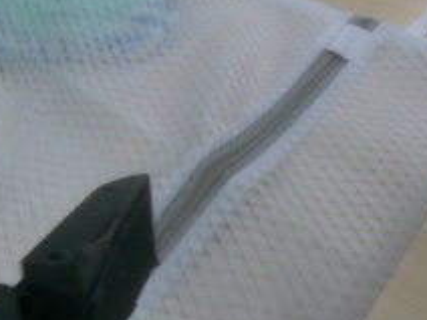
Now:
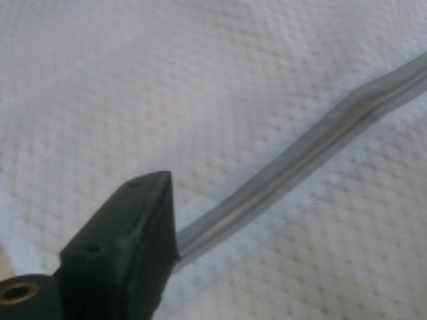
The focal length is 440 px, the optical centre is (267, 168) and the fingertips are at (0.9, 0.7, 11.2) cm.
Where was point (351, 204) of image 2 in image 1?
[213, 265]
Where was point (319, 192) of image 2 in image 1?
[184, 261]
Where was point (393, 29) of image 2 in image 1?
[234, 97]
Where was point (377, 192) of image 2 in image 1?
[234, 249]
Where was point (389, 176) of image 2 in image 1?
[243, 231]
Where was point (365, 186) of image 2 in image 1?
[223, 246]
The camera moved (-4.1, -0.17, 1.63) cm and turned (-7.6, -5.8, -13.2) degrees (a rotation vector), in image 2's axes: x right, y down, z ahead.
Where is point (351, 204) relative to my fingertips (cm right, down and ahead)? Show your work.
Same point in image 1: (213, 265)
Lens distortion: small
Corrected for the turn = (213, 265) rotated by (7.6, 5.8, 13.2) degrees = (245, 196)
Shift in x = 245 - 351 = -106 px
Pixels from centre = 245 - 267 = -22 px
Depth = (focal length × move right - pixels from centre × move ahead) / shift = (440 × (-4.1) - (-22) × 1.63) / (-106) = (-1804 - (-35.86)) / (-106) = -1768.14 / (-106) = 16.7 cm
Right of the camera = (x - centre x) × depth / focal length = (351 - 267) × 16.7 / 440 = 3.2 cm
Down from the camera = (y - centre y) × depth / focal length = (204 - 168) × 16.7 / 440 = 1.4 cm
From the fingertips = (right, down, depth) - fingertips = (3.2, 1.4, 16.7) - (0.9, 0.7, 11.2) = (2.3, 0.7, 5.5) cm
Would the fingertips close on that exact spot? no
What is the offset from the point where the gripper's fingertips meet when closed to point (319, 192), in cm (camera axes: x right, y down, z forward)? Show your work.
Same point in image 1: (184, 261)
Lens distortion: small
Corrected for the turn = (184, 261) rotated by (7.6, 5.8, 13.2) degrees = (218, 185)
Shift in x = 218 - 319 = -101 px
Pixels from centre = 218 - 267 = -49 px
Depth = (focal length × move right - pixels from centre × move ahead) / shift = (440 × (-4.1) - (-49) × 1.63) / (-101) = (-1804 - (-79.87)) / (-101) = -1724.13 / (-101) = 17.1 cm
Right of the camera = (x - centre x) × depth / focal length = (319 - 267) × 17.1 / 440 = 2.0 cm
Down from the camera = (y - centre y) × depth / focal length = (192 - 168) × 17.1 / 440 = 0.9 cm
From the fingertips = (right, down, depth) - fingertips = (2.0, 0.9, 17.1) - (0.9, 0.7, 11.2) = (1.1, 0.2, 5.9) cm
Would the fingertips close on that exact spot? no
